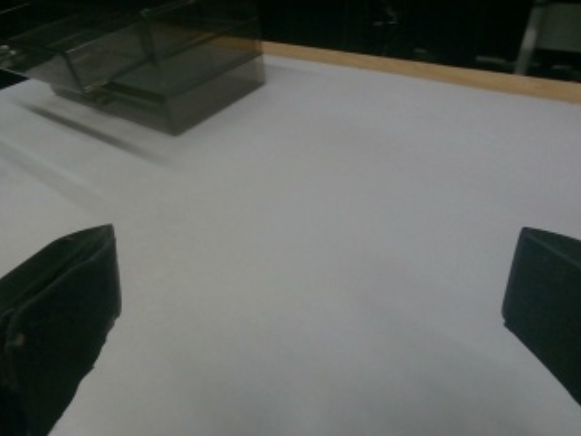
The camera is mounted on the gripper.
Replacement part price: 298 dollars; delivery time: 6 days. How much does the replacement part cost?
The replacement part costs 298 dollars.
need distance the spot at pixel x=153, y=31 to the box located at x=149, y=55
Approximately 1.8 cm.
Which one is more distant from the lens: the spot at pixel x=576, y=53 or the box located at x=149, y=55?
The spot at pixel x=576, y=53 is the farther one.
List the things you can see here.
Two dark gripper fingers, a see-through box, a pale tabletop with a wooden edge
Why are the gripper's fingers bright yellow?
They aren't yellow; they're black or very dark.
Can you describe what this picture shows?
A gripper's two dark fingers are open over a mostly bare pale surface, with a smoky see-through container near the far left edge.
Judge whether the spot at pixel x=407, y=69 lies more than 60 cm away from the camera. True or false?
false
